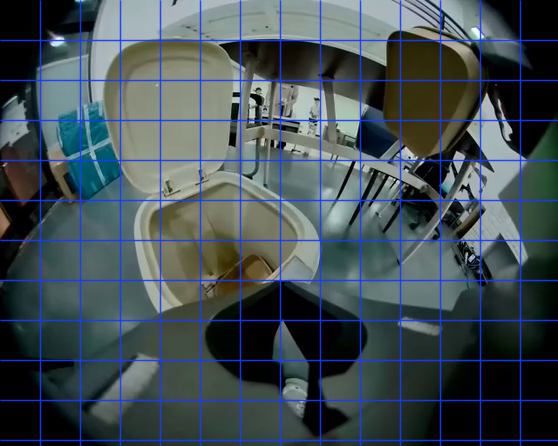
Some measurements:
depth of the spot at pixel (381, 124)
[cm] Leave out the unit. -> 67.1
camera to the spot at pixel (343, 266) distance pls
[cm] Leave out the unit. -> 60.4
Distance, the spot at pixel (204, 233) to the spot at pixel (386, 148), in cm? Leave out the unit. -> 121.0
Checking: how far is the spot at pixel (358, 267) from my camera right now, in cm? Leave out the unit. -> 61.0
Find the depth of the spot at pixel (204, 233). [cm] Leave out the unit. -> 32.5
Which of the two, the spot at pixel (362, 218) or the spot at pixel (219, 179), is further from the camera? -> spot at pixel (362, 218)
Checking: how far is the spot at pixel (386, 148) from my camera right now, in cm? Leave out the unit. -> 74.7
